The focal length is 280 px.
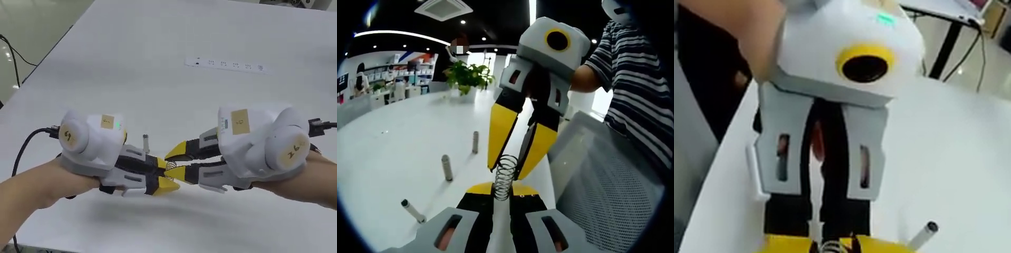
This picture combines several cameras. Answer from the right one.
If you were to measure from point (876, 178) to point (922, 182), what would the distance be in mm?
190

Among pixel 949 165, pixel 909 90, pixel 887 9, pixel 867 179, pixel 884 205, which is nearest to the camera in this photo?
pixel 887 9

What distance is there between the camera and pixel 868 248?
3.84 inches

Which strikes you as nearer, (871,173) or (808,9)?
(808,9)

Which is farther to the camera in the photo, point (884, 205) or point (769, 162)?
point (884, 205)

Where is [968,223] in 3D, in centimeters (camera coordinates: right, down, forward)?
(15.6, 11.9, 29.8)

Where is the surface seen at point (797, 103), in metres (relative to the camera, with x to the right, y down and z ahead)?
(-0.025, -0.013, 0.155)

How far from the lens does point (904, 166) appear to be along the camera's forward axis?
0.347 metres

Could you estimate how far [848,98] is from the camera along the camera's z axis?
0.160 metres

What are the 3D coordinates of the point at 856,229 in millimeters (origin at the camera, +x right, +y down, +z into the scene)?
(8, 60, 153)

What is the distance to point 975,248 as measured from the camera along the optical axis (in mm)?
271

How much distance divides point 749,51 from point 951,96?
458 millimetres

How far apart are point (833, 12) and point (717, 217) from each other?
8.33 inches

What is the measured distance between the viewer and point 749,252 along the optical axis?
0.214m

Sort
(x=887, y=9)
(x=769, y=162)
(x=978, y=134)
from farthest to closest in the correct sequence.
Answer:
(x=978, y=134) > (x=769, y=162) > (x=887, y=9)

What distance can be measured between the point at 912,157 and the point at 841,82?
253mm

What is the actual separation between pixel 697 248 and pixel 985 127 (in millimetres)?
502

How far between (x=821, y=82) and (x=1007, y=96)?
126.76 inches

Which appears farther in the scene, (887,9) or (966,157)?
(966,157)

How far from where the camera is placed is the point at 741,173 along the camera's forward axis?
0.909ft

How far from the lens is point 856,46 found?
0.119m

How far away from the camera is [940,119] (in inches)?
17.93

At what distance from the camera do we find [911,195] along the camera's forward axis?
31.3 cm
